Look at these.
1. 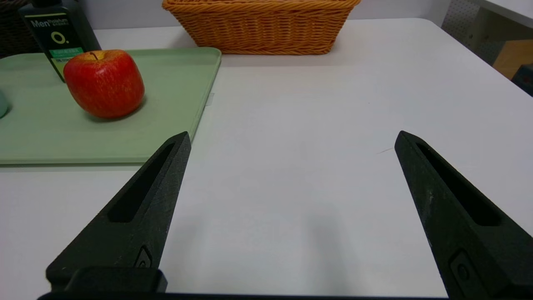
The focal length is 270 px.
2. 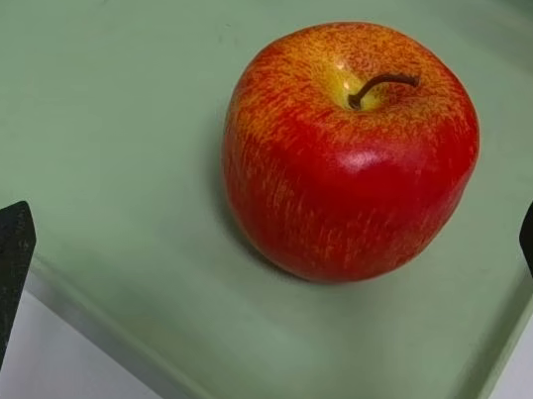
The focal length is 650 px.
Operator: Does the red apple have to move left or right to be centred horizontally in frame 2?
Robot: left
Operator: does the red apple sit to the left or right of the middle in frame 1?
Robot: left
